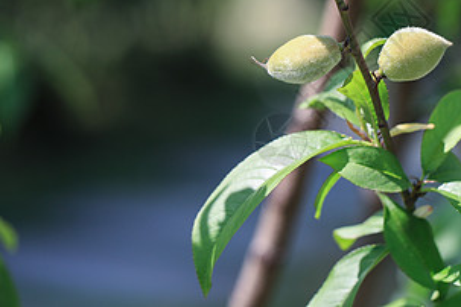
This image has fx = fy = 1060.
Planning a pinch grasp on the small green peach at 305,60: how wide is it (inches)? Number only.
0.5

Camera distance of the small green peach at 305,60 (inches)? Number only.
12.2

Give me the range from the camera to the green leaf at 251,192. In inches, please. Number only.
12.5

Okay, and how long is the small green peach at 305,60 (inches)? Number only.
0.9

